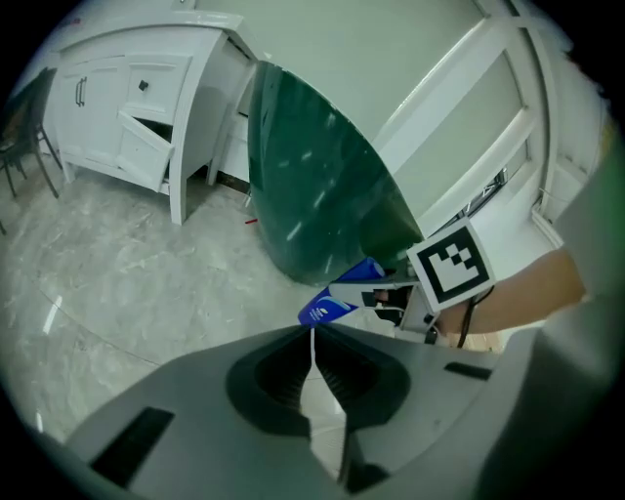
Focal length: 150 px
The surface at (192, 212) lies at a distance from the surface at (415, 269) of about 901 mm.
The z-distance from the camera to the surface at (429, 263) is 110 mm.
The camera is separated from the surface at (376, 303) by 161 mm.
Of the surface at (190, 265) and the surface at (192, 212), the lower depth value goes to the surface at (190, 265).
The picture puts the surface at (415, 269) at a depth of 118 mm.
